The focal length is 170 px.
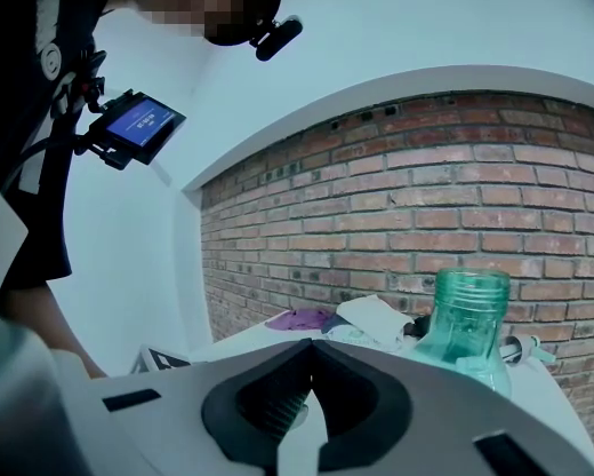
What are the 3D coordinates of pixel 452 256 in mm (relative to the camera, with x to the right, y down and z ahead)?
(384, 39, 328)

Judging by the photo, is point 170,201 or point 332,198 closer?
point 332,198

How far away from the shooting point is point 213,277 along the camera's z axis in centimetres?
105.3

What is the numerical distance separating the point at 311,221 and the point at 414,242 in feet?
1.09

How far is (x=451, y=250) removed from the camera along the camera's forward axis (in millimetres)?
331

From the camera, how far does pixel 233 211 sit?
89.8 centimetres

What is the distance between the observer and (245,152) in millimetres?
716

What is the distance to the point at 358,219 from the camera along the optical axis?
19.34 inches

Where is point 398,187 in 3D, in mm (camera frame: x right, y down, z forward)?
(274, -145, 422)

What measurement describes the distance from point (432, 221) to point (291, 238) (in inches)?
18.12

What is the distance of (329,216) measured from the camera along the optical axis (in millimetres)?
550

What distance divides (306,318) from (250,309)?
1.351ft

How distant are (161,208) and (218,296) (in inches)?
28.29

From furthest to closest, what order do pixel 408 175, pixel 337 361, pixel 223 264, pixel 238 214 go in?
pixel 223 264, pixel 238 214, pixel 408 175, pixel 337 361

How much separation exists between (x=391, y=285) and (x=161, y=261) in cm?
132.5

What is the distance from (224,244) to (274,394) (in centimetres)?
97.6

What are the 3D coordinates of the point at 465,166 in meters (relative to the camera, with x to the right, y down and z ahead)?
(0.418, -0.195, 0.308)

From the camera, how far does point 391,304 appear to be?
16.46 inches

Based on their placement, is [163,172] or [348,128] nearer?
[348,128]

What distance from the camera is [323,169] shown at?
56.8cm

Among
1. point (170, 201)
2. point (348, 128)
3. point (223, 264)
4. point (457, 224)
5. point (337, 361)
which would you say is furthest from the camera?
point (170, 201)

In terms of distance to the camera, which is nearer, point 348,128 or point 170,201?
point 348,128

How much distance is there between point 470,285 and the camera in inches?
3.47
